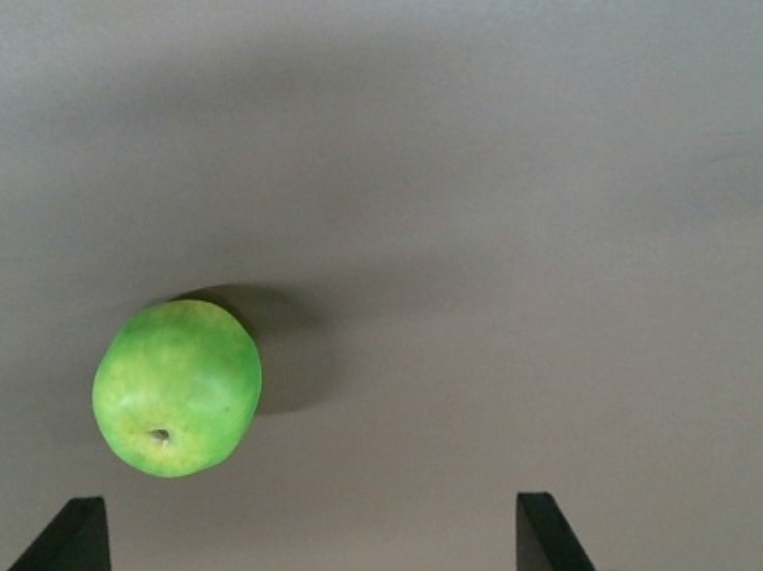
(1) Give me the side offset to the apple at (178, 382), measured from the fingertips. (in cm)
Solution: 6.7 centimeters to the left.
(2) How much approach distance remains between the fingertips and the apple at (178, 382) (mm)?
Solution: 142 millimeters.
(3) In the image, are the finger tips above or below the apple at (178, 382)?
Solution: Below.
